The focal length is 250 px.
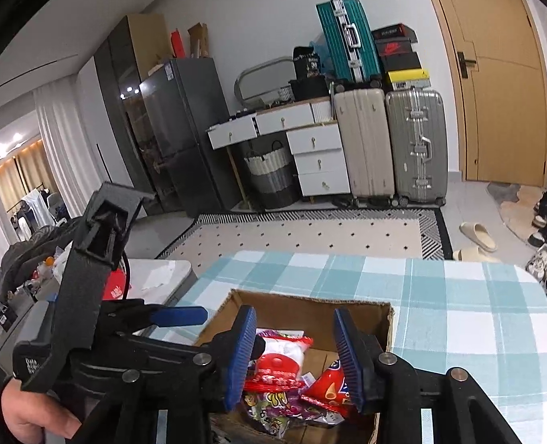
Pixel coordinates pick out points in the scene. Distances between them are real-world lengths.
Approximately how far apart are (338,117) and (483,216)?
1.245 metres

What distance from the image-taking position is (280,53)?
6.136 ft

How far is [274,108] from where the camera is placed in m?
1.745

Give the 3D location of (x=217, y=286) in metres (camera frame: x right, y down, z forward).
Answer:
(-0.134, 0.149, 0.554)

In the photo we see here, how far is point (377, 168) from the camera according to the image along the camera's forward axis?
1.607m

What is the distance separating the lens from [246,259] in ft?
2.032

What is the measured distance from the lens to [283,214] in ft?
6.688

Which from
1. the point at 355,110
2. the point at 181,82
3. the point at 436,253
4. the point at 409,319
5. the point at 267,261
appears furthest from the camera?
the point at 181,82

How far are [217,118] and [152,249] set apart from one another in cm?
143.3

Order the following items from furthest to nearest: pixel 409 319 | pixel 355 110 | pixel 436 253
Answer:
pixel 355 110, pixel 436 253, pixel 409 319

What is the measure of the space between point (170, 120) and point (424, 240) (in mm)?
2382

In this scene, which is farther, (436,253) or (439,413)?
(436,253)

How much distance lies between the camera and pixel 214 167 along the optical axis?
227.5 cm

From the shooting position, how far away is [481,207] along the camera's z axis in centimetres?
136.0

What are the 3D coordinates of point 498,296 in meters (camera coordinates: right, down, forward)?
(0.387, 0.115, 0.276)

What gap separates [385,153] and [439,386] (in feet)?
5.629

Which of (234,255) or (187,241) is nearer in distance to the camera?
(234,255)

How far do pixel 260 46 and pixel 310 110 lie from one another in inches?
39.22

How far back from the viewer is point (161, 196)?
290.6 cm

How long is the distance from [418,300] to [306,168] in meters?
1.629

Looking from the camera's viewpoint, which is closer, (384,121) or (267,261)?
(267,261)

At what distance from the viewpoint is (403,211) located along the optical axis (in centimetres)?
160.7

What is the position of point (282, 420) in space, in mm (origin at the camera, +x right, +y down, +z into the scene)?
(6, 230, 218)
